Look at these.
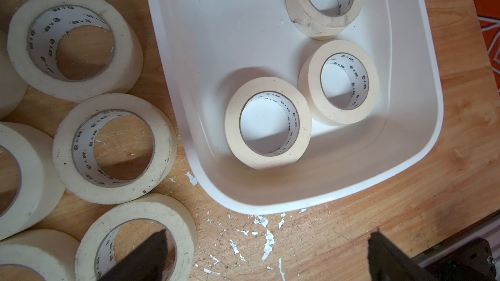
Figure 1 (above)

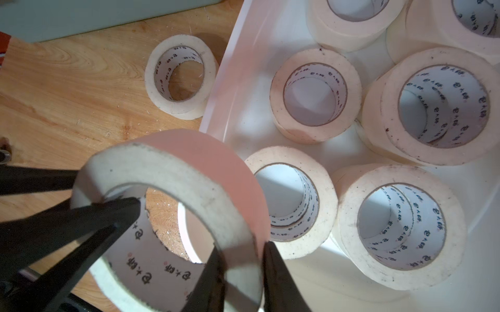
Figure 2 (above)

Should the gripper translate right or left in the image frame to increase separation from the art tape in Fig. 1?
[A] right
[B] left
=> A
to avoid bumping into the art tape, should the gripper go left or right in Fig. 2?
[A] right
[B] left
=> B
